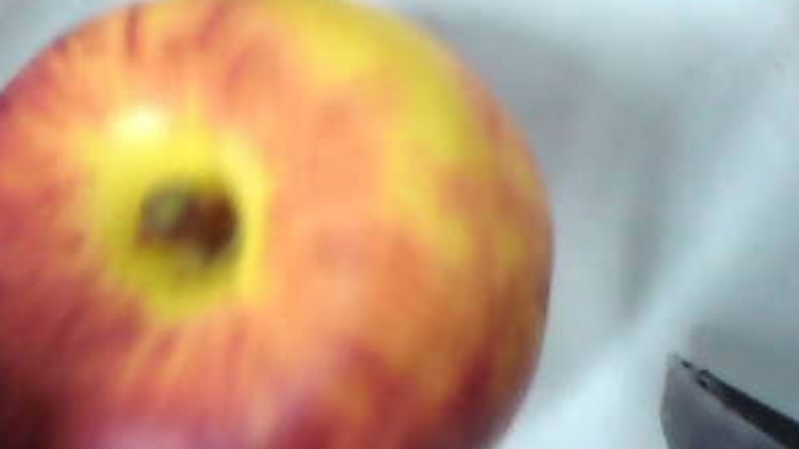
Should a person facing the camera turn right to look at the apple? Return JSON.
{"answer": "yes"}
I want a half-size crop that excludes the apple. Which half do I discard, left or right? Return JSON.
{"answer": "left"}
